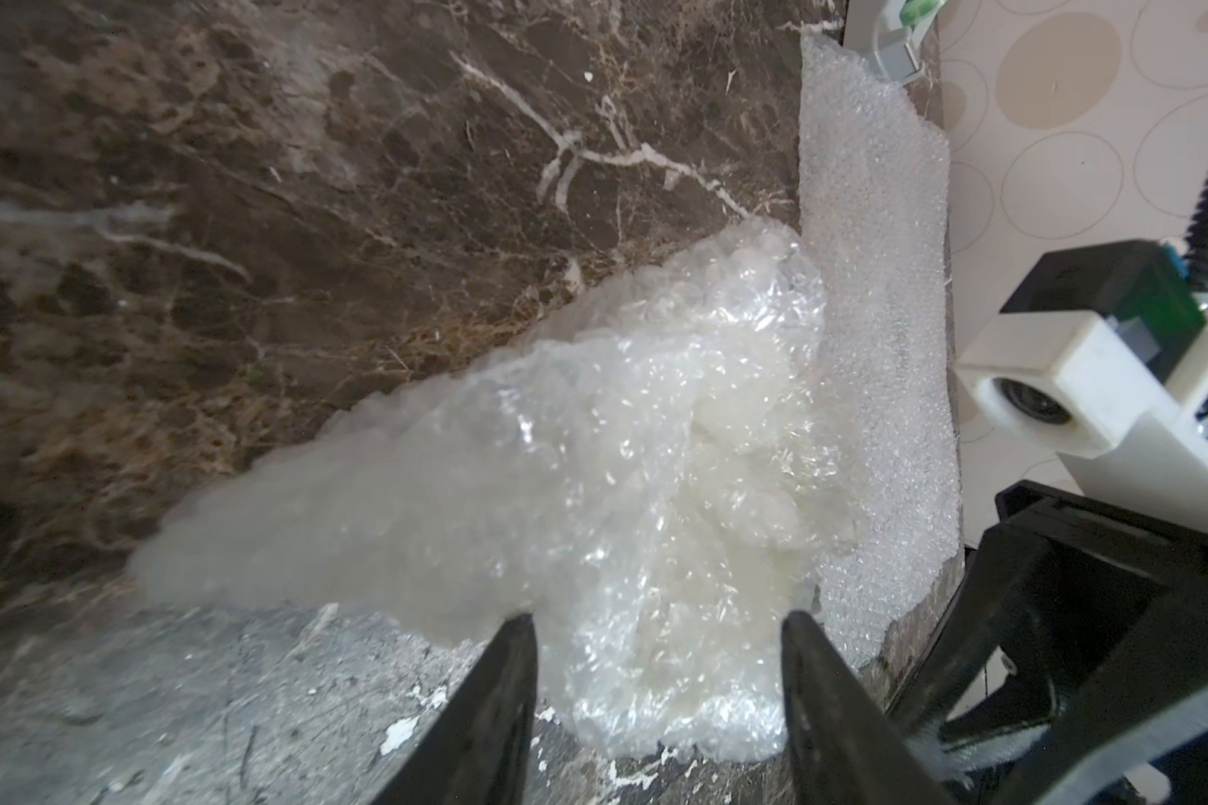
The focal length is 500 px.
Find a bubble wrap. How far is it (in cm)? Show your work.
Pixel: (874, 154)
Edges: (871, 75), (888, 624)
Span in pixels = sqrt((888 - 871)^2 + (624 - 75)^2) = 549 px
Real span: about 39.7 cm
Distance from the camera = focal length * real span / span in pixels = 500 * 39.7 / 549 = 36.2 cm
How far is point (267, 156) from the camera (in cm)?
12.8
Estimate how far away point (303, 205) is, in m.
0.133
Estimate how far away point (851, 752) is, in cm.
6.3
